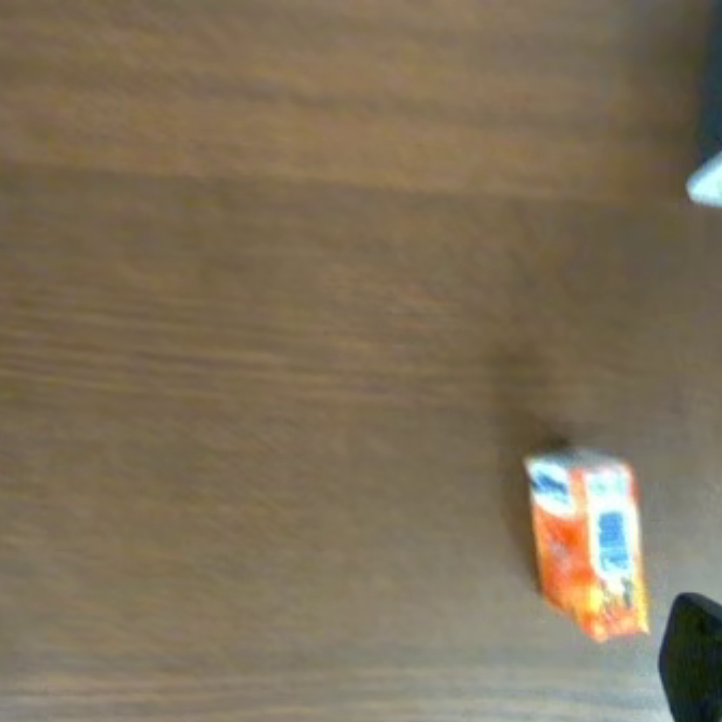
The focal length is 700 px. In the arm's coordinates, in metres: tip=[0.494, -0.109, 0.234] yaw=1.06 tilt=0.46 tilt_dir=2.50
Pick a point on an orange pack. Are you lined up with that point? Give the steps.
Orange pack: at (585, 494)
Going straight down, the gripper lands at: (290, 458)
Offset right in the picture ≈ 0.122 m
Offset up in the picture ≈ -0.009 m
Picture right, in the arm's axes = (cos(yaw), sin(yaw)) = (cos(1.06), sin(1.06)) = (0.489, 0.872)
Picture up, in the arm's axes = (-sin(yaw), cos(yaw)) = (-0.872, 0.489)
Move = offset right × picture right + offset up × picture up = 0.122 × (0.489, 0.872) + (-0.009) × (-0.872, 0.489) = (0.068, 0.102) m
New position = tip + move = (0.494, -0.109) + (0.068, 0.102) = (0.562, -0.007) m
Distance to move = √(0.068² + 0.102²) = 0.123 m
Lined up (within 0.02 m)? 0.123 ≥ 0.02, so no
